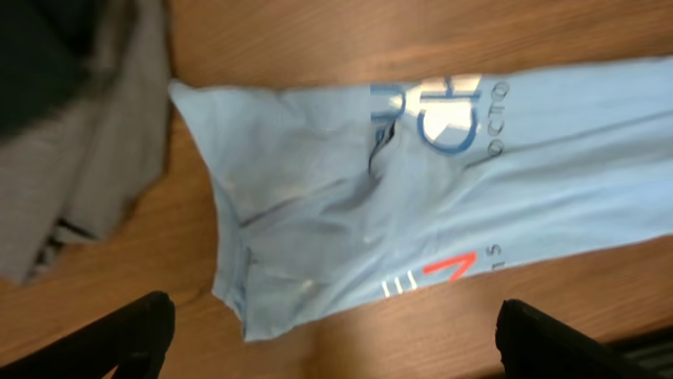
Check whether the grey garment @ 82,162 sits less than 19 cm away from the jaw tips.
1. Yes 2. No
2.
